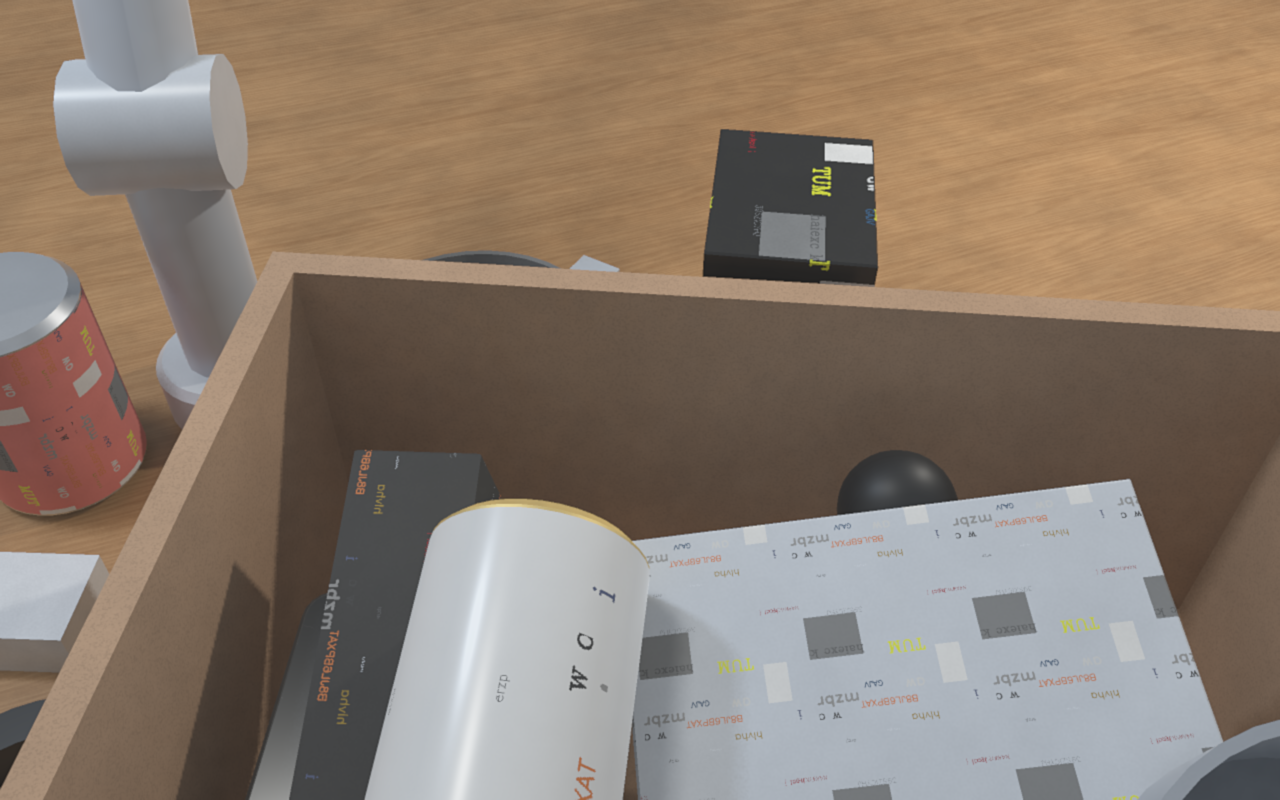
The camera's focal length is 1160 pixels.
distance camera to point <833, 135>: 81cm.
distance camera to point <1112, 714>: 32cm.
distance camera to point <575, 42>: 90cm.
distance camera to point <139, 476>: 58cm.
